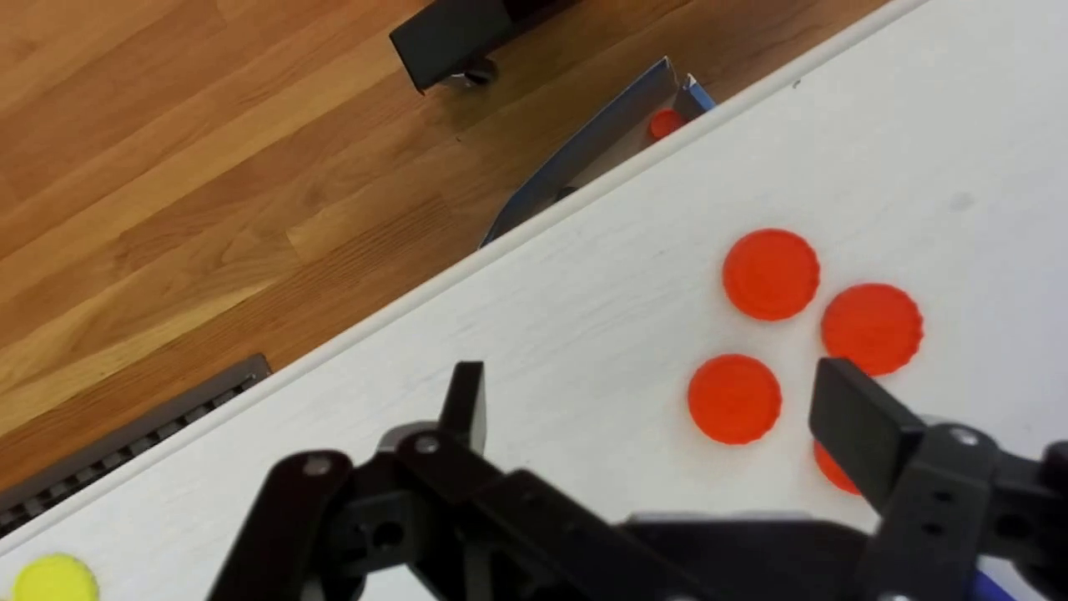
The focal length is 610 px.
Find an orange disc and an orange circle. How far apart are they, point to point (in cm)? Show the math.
Orange disc: at (873, 320), depth ≈ 20.8 cm
Orange circle: at (732, 395), depth ≈ 21.5 cm
Offset across the image ≈ 5.3 cm
Depth offset = 21.5 − 20.8 = 0.7 cm
Distance = √(offset across the image² + depth offset²) = √(5.3² + 0.7²) = 5.3 cm
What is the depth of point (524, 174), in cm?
84.2
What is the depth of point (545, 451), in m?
0.23
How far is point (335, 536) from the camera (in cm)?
9.4
